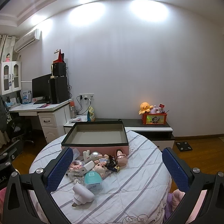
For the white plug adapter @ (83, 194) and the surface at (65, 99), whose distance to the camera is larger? the surface at (65, 99)
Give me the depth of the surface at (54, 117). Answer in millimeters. around 1184 mm
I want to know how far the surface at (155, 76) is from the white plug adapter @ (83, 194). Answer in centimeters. around 155.7 cm
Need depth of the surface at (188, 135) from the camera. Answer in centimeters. around 155.6 cm
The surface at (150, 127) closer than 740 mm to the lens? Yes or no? no
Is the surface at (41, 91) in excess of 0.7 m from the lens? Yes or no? yes
